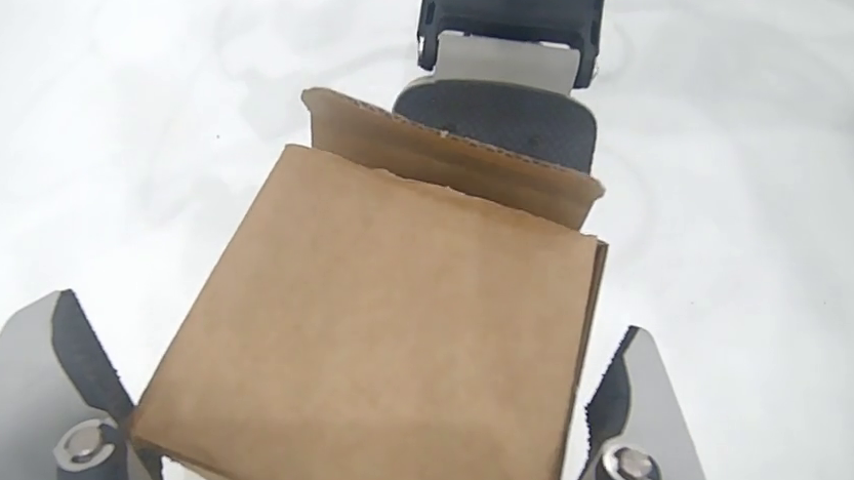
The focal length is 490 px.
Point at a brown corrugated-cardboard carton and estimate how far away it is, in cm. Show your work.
Pixel: (378, 360)
Endpoints: (211, 273), (573, 393)
Size in the image = sqrt((573 - 211)**2 + (393 - 273)**2) = 381 px
Real size ~ 8.0 cm
Depth = focal length * real size / size in the image = 490 * 8.0 / 381 = 10.3 cm
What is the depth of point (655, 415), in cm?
9.5
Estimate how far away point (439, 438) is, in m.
0.09
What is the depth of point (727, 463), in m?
0.17
